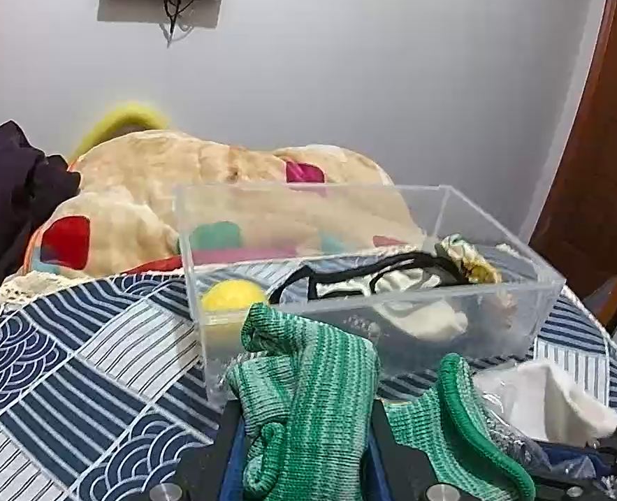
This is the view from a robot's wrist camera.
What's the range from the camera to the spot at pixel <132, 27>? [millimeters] 1229 mm.
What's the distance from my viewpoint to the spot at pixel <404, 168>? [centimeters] 189 cm.
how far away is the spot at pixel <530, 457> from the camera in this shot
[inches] 7 in.
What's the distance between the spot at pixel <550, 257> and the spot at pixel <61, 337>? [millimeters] 2442 mm.
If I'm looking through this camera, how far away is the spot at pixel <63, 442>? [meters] 0.19 m.
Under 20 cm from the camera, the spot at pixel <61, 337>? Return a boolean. False
